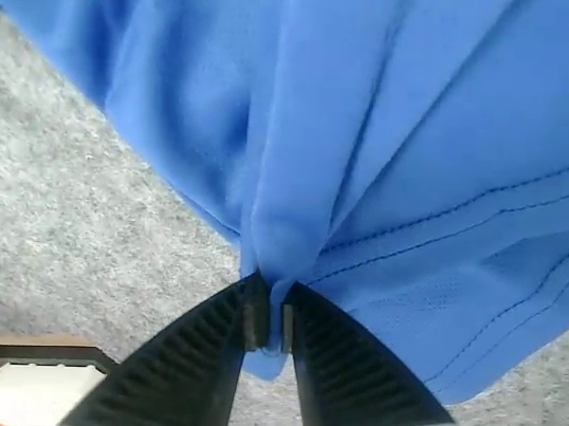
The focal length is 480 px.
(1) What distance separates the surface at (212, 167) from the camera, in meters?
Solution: 0.137 m
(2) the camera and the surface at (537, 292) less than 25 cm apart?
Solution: yes
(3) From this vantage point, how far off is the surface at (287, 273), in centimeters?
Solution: 12.9 cm
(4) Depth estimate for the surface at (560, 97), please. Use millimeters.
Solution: 109 mm
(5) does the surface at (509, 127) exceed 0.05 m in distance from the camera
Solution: yes
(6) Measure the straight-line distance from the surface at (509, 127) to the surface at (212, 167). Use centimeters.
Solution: 7.9 cm
